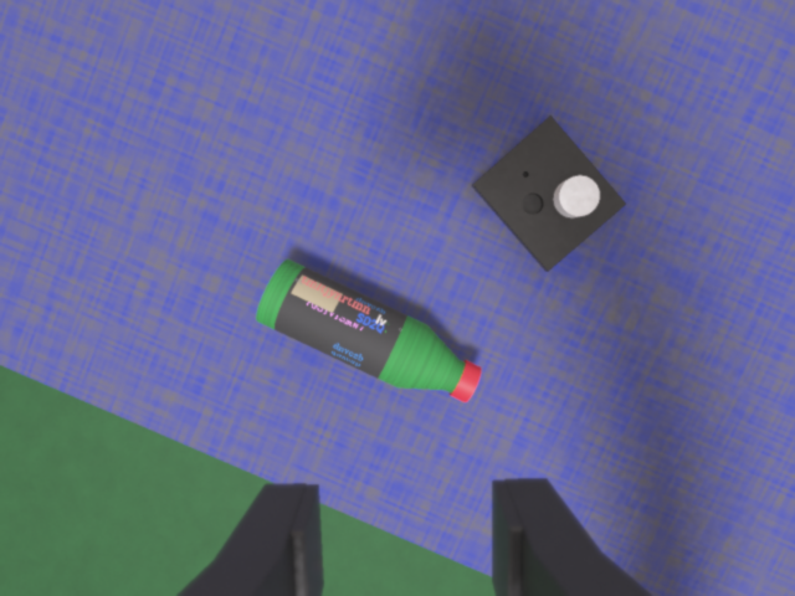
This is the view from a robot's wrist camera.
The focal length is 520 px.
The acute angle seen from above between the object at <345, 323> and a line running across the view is 25°.
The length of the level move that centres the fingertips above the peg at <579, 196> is 6 inches.
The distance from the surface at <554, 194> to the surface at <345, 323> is 7 inches.
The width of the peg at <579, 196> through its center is 1 inch.
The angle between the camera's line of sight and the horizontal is 85°.
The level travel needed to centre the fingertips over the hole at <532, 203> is 5 inches.
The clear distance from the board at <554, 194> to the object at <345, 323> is 4 inches.
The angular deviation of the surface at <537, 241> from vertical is 90°.
